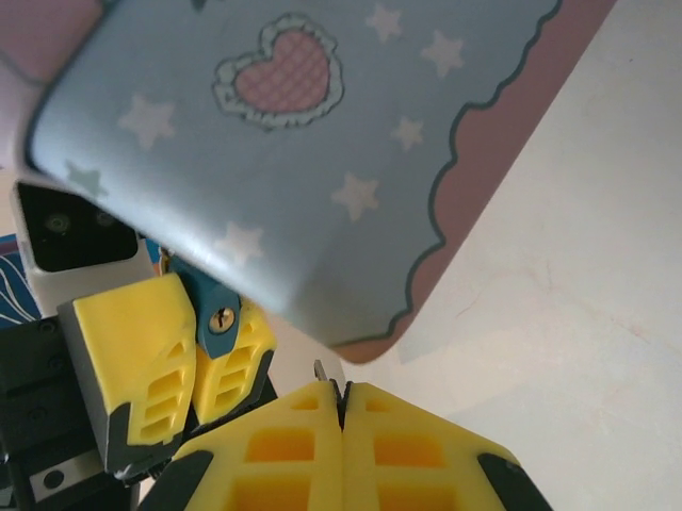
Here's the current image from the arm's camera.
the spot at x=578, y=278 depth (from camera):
14.3 cm.
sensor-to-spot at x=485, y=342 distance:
21.7 cm.
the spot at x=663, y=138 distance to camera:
10.3 cm.
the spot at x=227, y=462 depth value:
6.1 cm.
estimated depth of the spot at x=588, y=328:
14.5 cm.
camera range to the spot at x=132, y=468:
14.4 cm.
